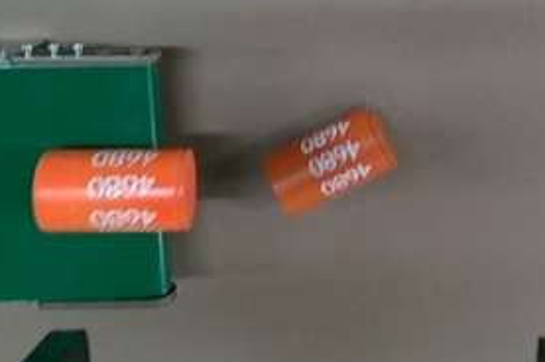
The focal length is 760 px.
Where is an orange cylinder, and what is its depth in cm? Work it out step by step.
Position in the image: (115, 187)
Edge pixels: (32, 191), (195, 188)
Span in the image = sqrt((195 - 32)**2 + (191 - 188)**2) = 163 px
True span ~ 8.9 cm
Depth = focal length * true span / span in the image = 760 * 8.9 / 163 = 41.5 cm
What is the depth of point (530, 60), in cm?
52.3
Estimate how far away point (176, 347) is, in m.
0.559
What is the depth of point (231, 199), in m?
0.534
